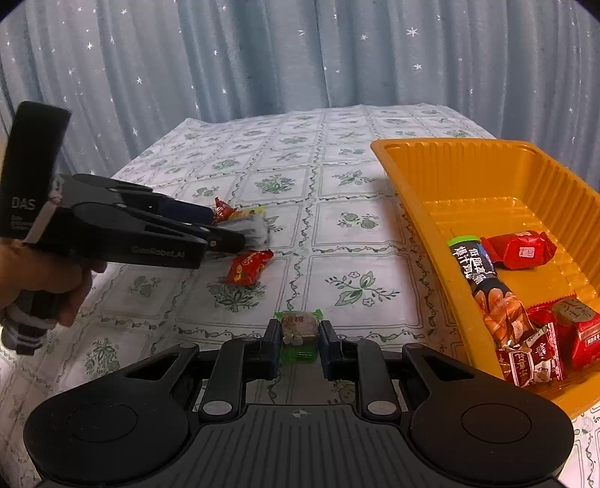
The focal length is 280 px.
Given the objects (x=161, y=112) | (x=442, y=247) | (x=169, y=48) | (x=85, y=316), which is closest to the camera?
(x=442, y=247)

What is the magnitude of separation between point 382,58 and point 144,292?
0.799 metres

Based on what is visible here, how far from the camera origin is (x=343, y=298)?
7.96 inches

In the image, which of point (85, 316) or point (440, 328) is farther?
point (85, 316)

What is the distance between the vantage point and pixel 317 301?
0.670ft

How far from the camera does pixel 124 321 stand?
21.7 centimetres

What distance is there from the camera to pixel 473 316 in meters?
0.100

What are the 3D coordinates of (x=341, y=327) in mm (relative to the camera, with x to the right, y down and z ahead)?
(28, 45, 184)

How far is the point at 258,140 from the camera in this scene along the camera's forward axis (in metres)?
0.509

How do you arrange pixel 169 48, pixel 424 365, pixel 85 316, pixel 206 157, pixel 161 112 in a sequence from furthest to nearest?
pixel 161 112 → pixel 169 48 → pixel 206 157 → pixel 85 316 → pixel 424 365

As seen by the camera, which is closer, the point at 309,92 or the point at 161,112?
the point at 309,92

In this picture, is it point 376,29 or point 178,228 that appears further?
point 376,29

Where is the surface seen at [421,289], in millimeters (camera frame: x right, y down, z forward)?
(91, 21, 196)

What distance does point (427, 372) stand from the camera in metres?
0.069

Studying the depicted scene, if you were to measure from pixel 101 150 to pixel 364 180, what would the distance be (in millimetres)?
1096

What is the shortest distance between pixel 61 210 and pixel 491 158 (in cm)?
37.6

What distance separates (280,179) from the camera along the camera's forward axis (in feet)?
1.186

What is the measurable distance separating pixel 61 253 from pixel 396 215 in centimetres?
28.1

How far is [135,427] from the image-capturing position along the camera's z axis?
4.5 cm

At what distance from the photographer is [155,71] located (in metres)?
0.654

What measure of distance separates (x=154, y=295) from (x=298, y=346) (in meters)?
0.170

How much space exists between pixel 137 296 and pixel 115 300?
3.0 cm

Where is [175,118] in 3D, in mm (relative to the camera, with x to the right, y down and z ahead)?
(-401, -460, 770)
